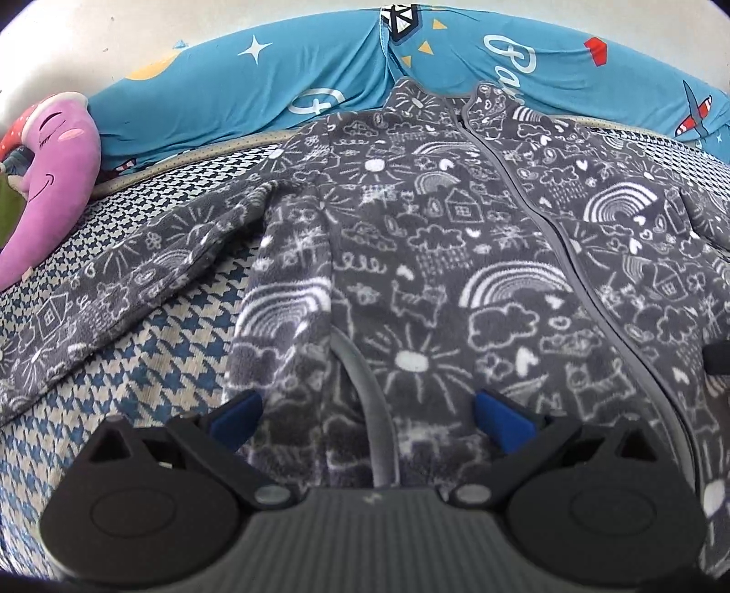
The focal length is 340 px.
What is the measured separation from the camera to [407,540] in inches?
1.87

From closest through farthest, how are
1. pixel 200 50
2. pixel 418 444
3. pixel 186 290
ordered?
pixel 418 444, pixel 186 290, pixel 200 50

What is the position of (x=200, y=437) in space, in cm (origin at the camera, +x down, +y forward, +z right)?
(3.2, 7.6, -4.5)

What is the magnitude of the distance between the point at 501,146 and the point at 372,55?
23.4cm

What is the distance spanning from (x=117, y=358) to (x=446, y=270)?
0.749ft

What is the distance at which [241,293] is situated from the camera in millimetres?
216

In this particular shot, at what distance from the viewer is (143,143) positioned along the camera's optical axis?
0.39 meters

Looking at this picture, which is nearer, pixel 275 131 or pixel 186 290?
pixel 186 290

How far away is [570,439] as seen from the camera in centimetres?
7.4

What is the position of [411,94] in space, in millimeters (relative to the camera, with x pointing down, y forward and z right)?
(-257, 336, 46)

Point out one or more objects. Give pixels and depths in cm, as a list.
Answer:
- houndstooth bed (151, 347): 18.1 cm

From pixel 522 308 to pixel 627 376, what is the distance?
0.07 meters

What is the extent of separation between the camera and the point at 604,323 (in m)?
0.16

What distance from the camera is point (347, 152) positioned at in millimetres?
291

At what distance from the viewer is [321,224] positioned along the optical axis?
0.673ft

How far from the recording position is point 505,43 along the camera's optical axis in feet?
1.13

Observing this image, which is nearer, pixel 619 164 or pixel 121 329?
pixel 121 329

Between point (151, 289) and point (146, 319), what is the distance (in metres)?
0.02
